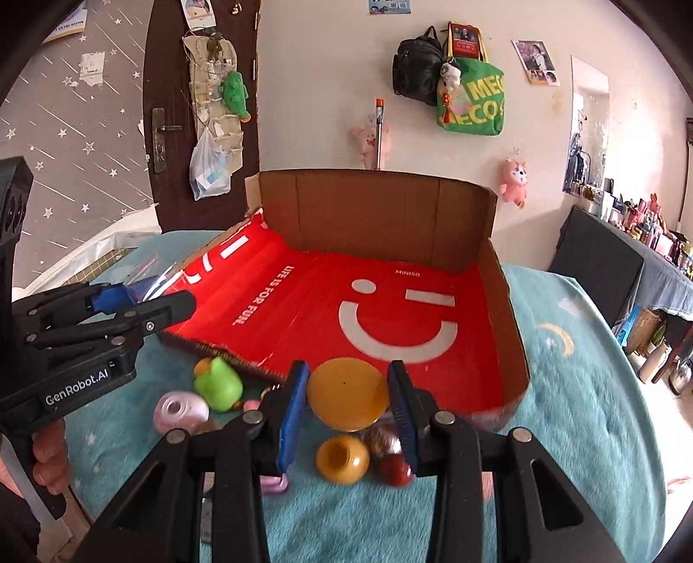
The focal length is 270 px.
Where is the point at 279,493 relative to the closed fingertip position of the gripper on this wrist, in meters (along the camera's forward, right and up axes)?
(0.016, -0.049, -0.099)

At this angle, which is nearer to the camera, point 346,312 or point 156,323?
point 156,323

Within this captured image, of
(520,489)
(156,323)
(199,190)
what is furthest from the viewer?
(199,190)

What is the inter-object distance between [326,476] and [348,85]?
148.2cm

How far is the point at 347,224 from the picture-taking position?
391 millimetres

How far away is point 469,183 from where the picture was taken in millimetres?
298

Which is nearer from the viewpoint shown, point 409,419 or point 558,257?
point 409,419

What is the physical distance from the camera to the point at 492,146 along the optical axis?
1.027 m

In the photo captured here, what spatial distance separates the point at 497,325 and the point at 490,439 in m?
0.190

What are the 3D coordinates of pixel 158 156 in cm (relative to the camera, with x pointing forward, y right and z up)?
(68.5, -69.6, 52.9)

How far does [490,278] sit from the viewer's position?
27.2 centimetres

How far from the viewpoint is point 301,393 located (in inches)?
3.85

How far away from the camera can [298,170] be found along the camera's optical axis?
0.361 metres

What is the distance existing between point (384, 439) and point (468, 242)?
29.5 centimetres

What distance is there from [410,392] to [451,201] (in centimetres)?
30.9

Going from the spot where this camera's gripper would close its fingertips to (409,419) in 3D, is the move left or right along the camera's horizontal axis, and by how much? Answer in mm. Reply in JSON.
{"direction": "right", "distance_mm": 19}

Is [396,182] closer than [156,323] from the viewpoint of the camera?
No

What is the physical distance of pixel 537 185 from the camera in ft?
3.476

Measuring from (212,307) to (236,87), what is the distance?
1.135m

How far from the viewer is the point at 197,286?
30.2 cm

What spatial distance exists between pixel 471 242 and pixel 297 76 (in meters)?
1.373

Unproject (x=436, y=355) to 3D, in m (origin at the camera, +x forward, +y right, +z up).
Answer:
(0.251, 0.089, -0.055)

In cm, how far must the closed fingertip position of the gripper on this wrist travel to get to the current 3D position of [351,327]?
15.4

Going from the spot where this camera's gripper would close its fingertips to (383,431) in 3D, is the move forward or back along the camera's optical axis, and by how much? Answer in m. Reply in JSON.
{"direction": "forward", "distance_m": 0.038}

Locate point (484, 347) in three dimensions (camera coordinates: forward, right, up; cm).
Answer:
(23.5, 13.6, -4.6)

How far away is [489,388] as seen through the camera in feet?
0.644

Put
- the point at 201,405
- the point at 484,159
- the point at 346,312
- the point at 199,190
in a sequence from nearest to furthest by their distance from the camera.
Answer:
1. the point at 201,405
2. the point at 346,312
3. the point at 199,190
4. the point at 484,159
